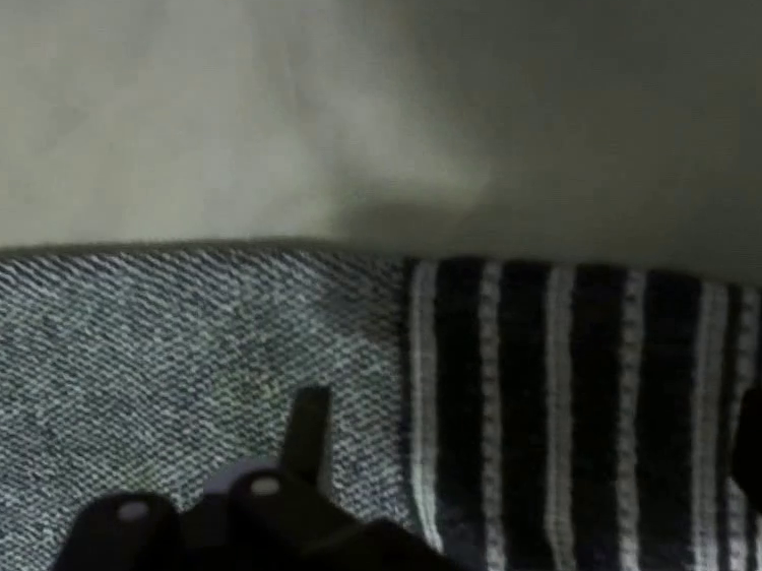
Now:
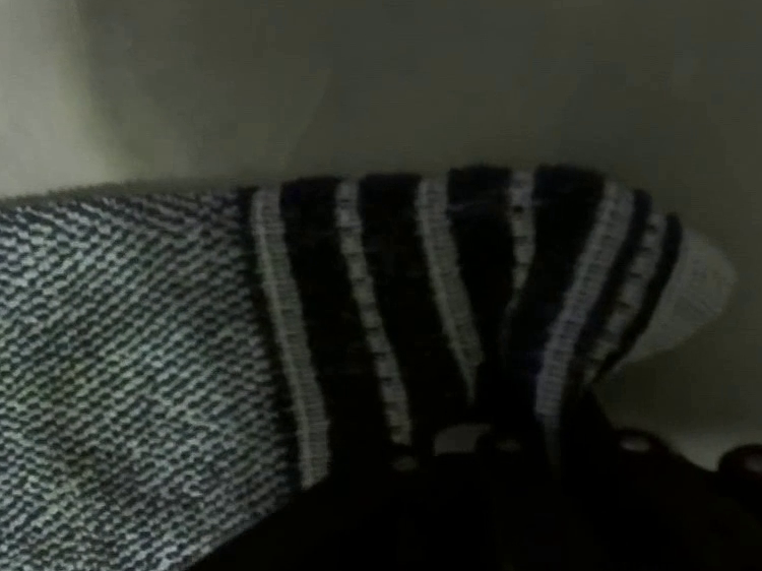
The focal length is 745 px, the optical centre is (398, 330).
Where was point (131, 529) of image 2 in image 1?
hidden
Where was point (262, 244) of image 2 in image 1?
[416, 303]
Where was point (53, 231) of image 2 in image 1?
[258, 272]
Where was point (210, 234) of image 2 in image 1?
[378, 290]
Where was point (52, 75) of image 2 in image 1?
[267, 151]
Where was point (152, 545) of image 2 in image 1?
hidden
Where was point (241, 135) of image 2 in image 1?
[408, 214]
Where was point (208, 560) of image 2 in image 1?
on the gripper
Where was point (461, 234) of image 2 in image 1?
[575, 317]
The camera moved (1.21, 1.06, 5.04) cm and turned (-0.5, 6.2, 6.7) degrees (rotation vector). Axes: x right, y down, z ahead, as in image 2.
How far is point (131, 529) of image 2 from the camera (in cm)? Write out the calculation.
Match in image 1: hidden, so can't triangulate
Depth ≈ 18.9 cm
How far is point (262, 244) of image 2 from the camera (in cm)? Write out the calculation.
Match in image 1: (416, 303)
Lens distortion: small
With the camera's turn undone = (416, 303) rotated by (0.5, -6.2, -6.7) degrees = (332, 299)
Parallax in x = 332 - 262 = 70 px
Pixels from centre = 332 - 398 = -66 px
Depth = (focal length * move right - pixels from centre * move ahead) / parallax = (745 * 1.21 - (-66) * 5.04) / 70 = (901.45 - (-332.64)) / 70 = 1234.09 / 70 = 17.6 cm
